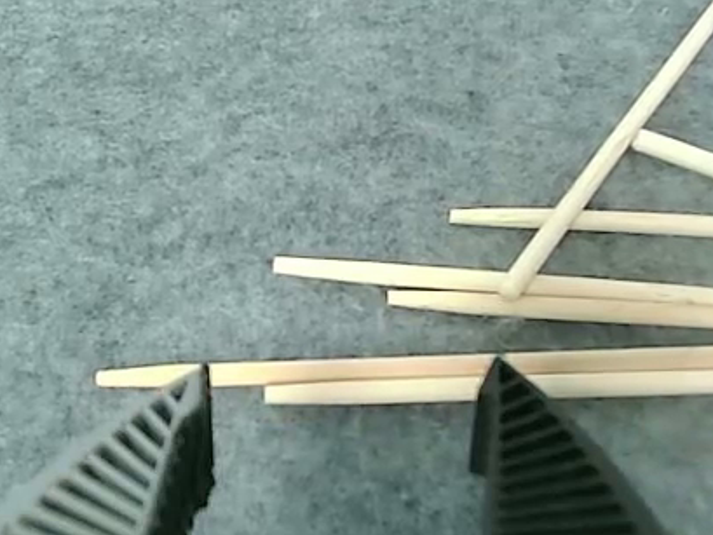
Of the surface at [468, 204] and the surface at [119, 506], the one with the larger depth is the surface at [468, 204].
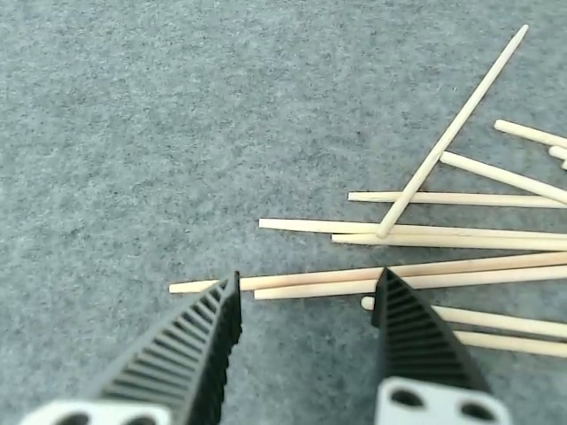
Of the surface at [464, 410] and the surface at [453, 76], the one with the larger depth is the surface at [453, 76].
